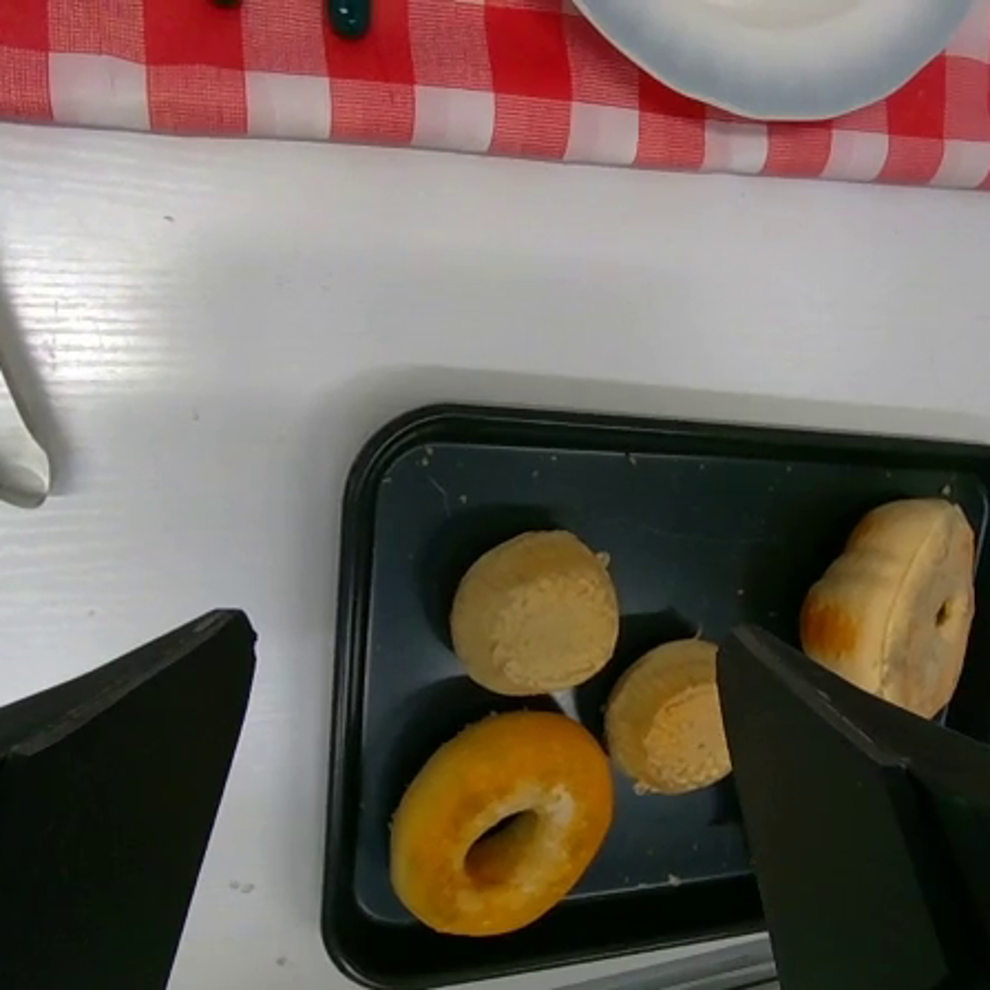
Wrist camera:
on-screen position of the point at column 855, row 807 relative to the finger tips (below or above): below
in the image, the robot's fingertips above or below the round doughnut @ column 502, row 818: above
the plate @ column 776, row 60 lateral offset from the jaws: 10cm right
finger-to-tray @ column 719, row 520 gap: 25cm
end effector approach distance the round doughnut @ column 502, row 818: 5cm
